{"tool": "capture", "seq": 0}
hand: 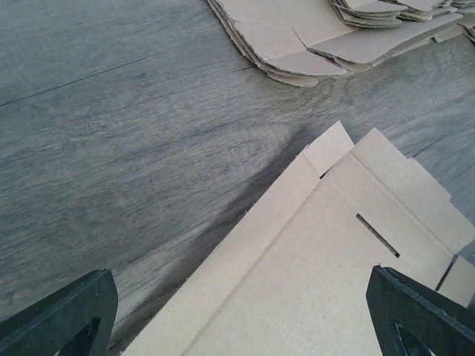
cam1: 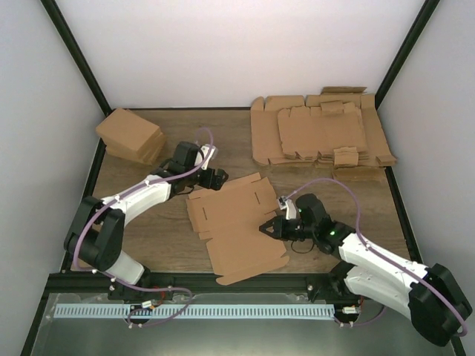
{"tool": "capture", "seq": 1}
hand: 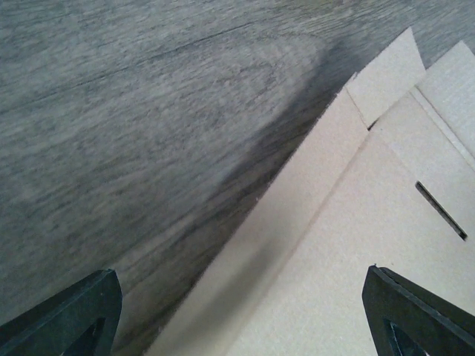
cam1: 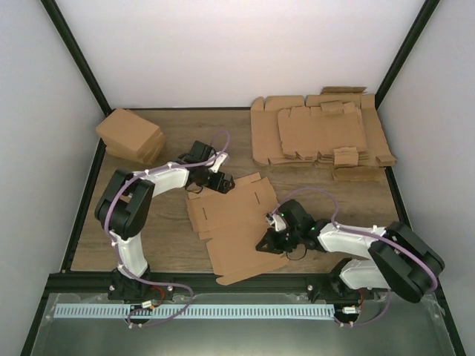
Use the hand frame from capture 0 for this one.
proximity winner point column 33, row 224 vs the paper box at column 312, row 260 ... point column 33, row 224
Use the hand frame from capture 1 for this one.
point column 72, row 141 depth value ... 109 millimeters
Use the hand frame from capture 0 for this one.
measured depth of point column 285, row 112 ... 253 millimeters
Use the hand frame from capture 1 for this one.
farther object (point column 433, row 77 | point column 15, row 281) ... point column 433, row 77
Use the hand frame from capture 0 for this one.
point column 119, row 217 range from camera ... 191 millimeters
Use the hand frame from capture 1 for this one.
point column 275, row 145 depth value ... 136 millimeters
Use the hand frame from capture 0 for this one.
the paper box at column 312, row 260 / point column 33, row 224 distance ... 188 millimeters
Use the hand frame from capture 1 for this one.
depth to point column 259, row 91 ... 136 millimeters
